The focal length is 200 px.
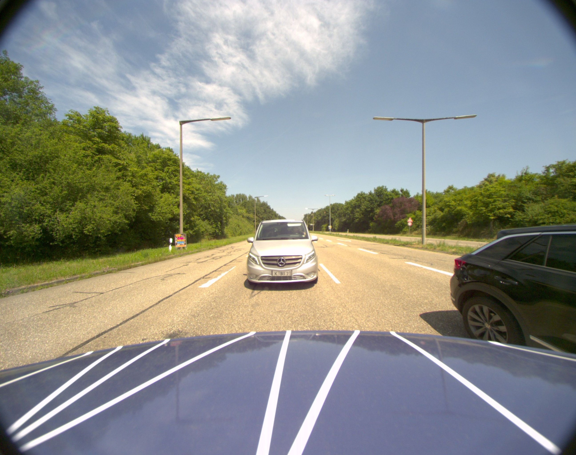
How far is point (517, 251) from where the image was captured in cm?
220

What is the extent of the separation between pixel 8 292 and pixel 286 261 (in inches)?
281

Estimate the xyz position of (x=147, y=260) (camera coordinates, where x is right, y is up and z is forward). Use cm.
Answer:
(-662, -146, 946)

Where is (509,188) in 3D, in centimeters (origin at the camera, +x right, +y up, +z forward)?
(2601, 490, 2386)

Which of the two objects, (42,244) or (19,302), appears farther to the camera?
(42,244)

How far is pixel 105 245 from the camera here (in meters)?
13.4

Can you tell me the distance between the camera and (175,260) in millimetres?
11121

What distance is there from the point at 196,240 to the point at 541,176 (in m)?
41.8

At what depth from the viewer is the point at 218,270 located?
8352 mm

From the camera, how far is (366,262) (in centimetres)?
926

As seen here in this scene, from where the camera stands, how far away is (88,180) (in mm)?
11201

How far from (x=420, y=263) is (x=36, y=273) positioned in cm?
1487

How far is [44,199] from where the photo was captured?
9.05 meters

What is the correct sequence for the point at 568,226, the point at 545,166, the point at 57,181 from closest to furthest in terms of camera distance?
the point at 57,181 < the point at 568,226 < the point at 545,166

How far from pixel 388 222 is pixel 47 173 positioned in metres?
51.0

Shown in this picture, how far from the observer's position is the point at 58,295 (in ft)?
17.7

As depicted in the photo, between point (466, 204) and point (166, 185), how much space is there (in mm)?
34178

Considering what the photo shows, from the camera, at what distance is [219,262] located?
1032cm

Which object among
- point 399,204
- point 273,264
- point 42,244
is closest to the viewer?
point 273,264

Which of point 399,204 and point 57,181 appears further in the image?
point 399,204

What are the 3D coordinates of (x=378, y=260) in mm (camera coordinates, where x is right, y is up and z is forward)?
(4379, -1483, 9922)

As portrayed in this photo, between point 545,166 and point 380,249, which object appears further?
point 545,166

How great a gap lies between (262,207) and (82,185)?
67.1 m
